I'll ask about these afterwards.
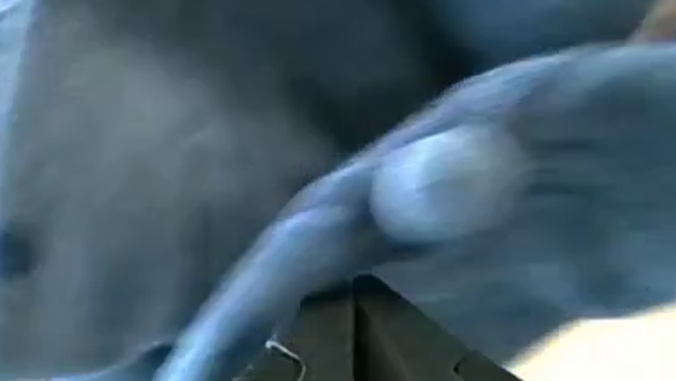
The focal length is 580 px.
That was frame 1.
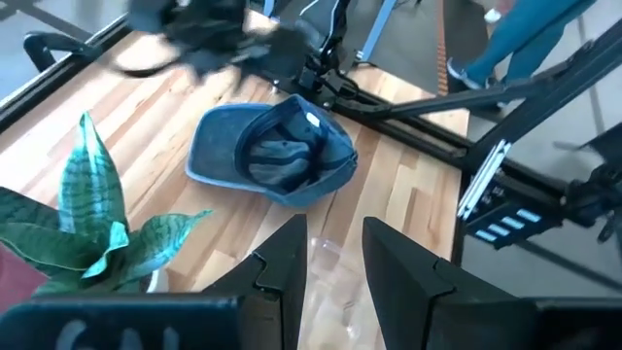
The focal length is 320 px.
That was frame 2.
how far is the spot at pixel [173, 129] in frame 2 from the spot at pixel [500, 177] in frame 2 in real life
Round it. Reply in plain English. Roughly 25 inches.
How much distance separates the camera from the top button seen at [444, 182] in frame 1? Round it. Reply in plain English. About 3 inches.
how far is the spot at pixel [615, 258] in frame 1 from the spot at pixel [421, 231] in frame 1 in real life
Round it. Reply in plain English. roughly 2 inches
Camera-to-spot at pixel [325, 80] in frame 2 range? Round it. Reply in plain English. It's roughly 24 inches from the lens.
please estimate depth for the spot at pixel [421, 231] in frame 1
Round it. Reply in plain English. Depth: 4 inches.
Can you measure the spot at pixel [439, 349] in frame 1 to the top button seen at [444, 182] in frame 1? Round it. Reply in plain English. It comes to 1 inch.
